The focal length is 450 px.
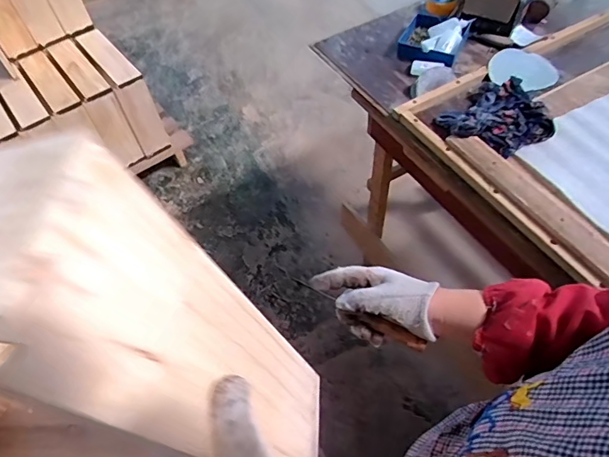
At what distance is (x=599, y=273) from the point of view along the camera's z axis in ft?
2.301

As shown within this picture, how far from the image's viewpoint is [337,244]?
5.526 feet

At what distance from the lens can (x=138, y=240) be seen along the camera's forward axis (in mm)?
236

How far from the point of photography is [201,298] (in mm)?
285

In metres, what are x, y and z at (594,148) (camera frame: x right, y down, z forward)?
(0.536, -0.148, 0.836)

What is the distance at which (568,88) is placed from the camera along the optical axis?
3.118 ft

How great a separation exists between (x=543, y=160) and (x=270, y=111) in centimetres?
149.0

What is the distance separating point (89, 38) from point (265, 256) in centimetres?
110.4

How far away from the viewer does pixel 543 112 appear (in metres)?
0.884

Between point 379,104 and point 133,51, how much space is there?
6.352ft

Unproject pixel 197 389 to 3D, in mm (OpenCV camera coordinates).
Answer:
(-63, 94, 265)

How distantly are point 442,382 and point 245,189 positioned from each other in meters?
1.062

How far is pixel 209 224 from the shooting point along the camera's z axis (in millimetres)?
1823

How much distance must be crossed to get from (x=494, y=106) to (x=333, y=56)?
0.406 metres

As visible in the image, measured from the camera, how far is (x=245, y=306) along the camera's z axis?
0.340 m

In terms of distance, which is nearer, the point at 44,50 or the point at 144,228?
the point at 144,228

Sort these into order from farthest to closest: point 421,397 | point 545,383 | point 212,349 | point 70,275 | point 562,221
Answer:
point 421,397 > point 562,221 > point 545,383 > point 212,349 > point 70,275

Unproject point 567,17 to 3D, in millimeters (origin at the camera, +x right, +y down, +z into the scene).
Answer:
(662, -531, 1136)

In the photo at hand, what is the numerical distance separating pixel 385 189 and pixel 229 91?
4.275 feet

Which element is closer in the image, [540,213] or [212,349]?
[212,349]

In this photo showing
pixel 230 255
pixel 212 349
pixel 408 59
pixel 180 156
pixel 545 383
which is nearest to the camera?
pixel 212 349

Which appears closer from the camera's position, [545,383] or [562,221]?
[545,383]

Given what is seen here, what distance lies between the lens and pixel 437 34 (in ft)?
3.516
